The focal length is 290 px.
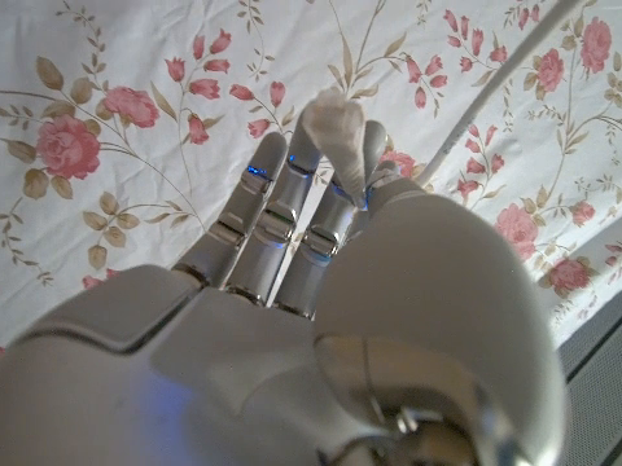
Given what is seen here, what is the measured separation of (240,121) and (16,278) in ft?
0.823

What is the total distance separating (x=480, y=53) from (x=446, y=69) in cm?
5.4

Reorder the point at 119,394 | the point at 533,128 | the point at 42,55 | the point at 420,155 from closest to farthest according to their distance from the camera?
the point at 119,394 < the point at 42,55 < the point at 420,155 < the point at 533,128

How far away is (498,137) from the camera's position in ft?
1.328

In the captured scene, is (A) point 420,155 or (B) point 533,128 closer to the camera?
(A) point 420,155

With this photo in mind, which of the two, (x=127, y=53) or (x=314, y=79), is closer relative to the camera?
(x=127, y=53)

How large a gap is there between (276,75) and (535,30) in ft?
1.180

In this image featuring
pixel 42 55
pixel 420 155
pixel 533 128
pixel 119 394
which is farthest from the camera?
pixel 533 128

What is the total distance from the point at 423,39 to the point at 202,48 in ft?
0.826

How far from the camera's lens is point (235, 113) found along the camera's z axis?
0.298 metres

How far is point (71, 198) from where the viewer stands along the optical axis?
262 millimetres

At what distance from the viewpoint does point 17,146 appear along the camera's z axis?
24.4 centimetres

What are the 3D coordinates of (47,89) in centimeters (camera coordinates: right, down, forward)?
(-22.9, -11.5, 24.6)

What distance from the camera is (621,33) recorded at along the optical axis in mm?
449

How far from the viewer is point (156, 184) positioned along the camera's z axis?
283 mm

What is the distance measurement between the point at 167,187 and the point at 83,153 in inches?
2.94

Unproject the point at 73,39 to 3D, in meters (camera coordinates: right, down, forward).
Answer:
(-0.206, -0.155, 0.248)

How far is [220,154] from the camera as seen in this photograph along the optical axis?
29.9 cm

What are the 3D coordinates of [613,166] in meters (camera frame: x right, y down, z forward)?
(0.465, -0.094, 0.465)

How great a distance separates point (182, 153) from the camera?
0.287 meters

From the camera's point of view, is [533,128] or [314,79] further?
[533,128]

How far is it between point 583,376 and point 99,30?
55.13 inches

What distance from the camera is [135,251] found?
0.285 meters
